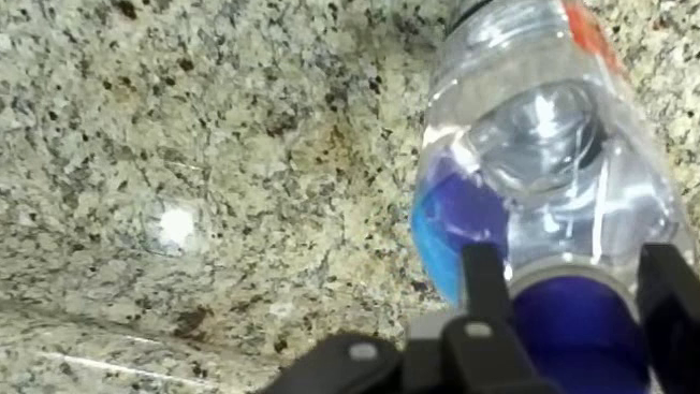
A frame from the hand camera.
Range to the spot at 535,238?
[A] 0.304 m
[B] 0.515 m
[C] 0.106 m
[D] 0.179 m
D
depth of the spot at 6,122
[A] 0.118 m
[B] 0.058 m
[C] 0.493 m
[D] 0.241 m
C
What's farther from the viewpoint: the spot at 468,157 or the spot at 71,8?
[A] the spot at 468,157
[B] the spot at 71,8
B
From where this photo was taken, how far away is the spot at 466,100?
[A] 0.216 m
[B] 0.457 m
A
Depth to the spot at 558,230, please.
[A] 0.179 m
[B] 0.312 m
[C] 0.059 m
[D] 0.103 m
A
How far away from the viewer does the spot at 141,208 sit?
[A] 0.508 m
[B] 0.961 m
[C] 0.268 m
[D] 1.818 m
A
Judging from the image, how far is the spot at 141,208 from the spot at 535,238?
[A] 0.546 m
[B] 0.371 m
B
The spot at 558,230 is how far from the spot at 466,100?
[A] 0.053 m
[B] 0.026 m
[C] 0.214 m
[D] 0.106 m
A
